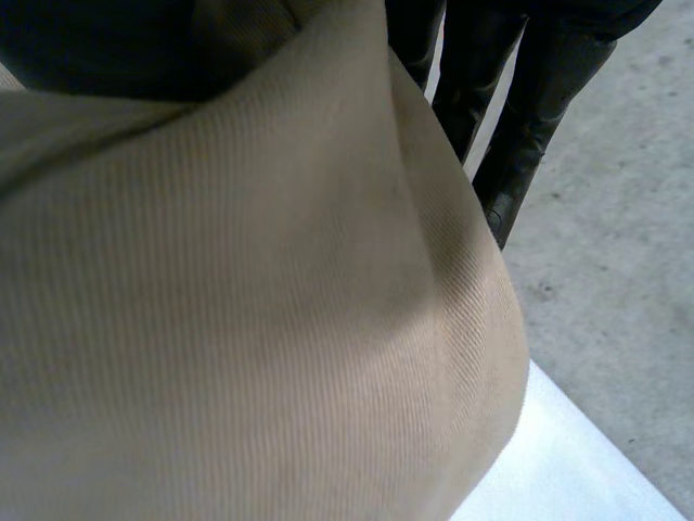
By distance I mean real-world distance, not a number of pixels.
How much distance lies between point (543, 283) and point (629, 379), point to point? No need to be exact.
Just about 14 centimetres.
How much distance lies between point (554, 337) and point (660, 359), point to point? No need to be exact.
Just about 11 centimetres.
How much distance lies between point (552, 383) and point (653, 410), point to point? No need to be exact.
Just about 11 centimetres.
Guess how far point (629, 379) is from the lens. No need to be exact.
The camera is 50 centimetres from point (629, 379).
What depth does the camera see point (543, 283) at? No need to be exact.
Maybe 54 centimetres.
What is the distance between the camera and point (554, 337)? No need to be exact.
Depth: 53 centimetres.
